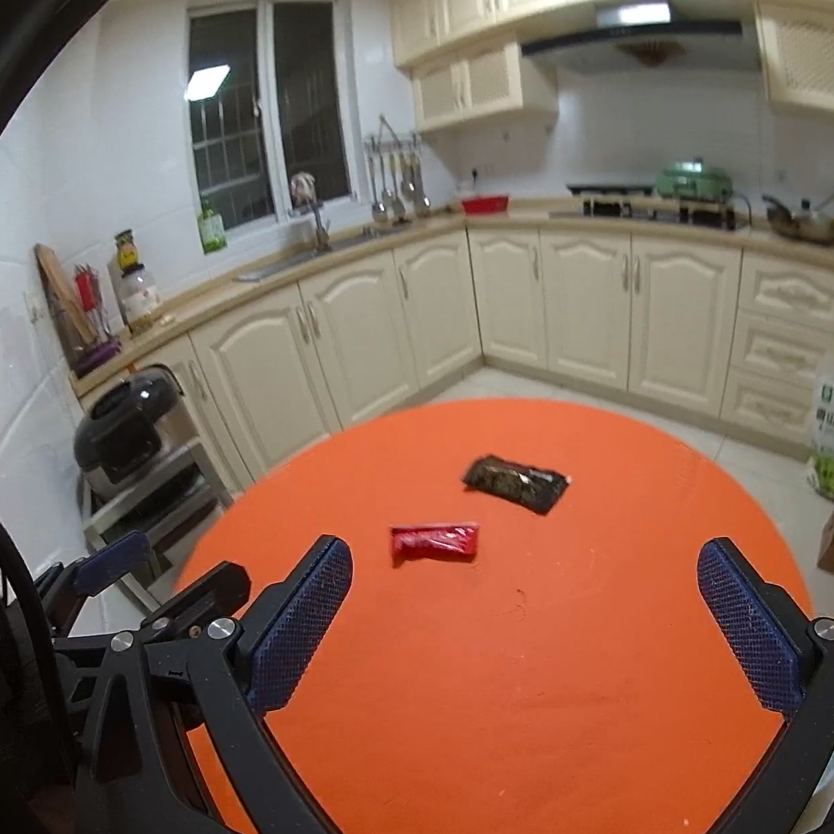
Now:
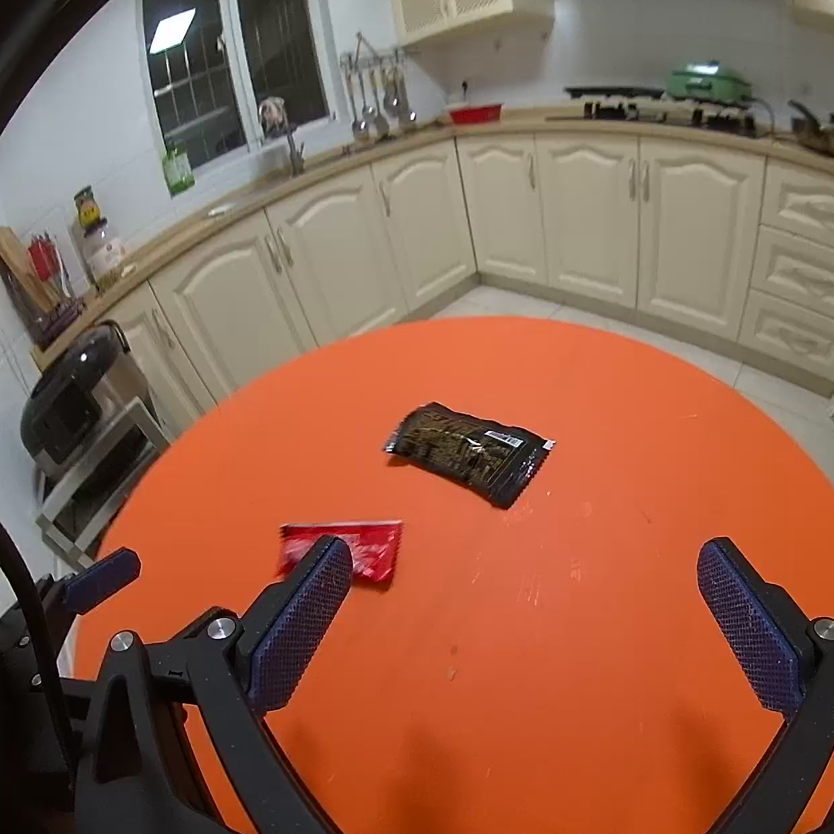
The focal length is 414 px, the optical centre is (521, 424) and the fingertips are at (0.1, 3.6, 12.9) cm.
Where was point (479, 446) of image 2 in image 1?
[526, 478]
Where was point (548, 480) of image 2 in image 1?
[569, 500]
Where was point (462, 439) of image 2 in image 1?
[516, 475]
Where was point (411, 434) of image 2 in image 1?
[481, 472]
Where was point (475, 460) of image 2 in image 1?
[525, 487]
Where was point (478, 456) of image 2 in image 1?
[526, 485]
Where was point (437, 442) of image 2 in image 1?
[498, 476]
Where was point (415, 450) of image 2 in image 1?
[484, 481]
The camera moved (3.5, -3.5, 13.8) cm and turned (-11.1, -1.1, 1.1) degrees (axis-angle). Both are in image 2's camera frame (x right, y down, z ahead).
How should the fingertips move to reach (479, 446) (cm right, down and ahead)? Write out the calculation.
In image 1: (526, 478)
Lens distortion: small
Corrected for the turn = (526, 478) rotated by (11.1, 1.1, -1.1) degrees = (534, 397)
Shift in x = 534 - 479 = 55 px
Pixels from centre = 534 - 521 = 13 px
Depth = (focal length × move right - pixels from centre × move ahead) / shift = (414 × 3.5 - 13 × 13.8) / 55 = (1449 - 179.4) / 55 = 1269.6 / 55 = 23.1 cm
Right of the camera = (x - centre x) × depth / focal length = (479 - 521) × 23.1 / 414 = -2.3 cm
Down from the camera = (y - centre y) × depth / focal length = (446 - 424) × 23.1 / 414 = 1.2 cm
Offset = (right, down, depth) - fingertips = (-2.3, 1.2, 23.1) - (0.1, 3.6, 12.9) = (-2.4, -2.4, 10.2) cm
Between the fingers? no
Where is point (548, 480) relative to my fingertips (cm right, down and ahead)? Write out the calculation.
In image 1: (569, 500)
Lens distortion: small
Corrected for the turn = (569, 500) rotated by (11.1, 1.1, -1.1) degrees = (577, 418)
Shift in y = 418 - 480 = -62 px
Pixels from centre = 418 - 424 = -6 px
Depth = (focal length × move down - pixels from centre × move ahead) / shift = (414 × (-3.5) - (-6) × 13.8) / (-62) = (-1449 - (-82.8)) / (-62) = -1366.2 / (-62) = 22.0 cm
Right of the camera = (x - centre x) × depth / focal length = (548 - 521) × 22.0 / 414 = 1.4 cm
Down from the camera = (y - centre y) × depth / focal length = (480 - 424) × 22.0 / 414 = 3.0 cm
Offset = (right, down, depth) - fingertips = (1.4, 3.0, 22.0) - (0.1, 3.6, 12.9) = (1.3, -0.6, 9.1) cm
Between the fingers? no
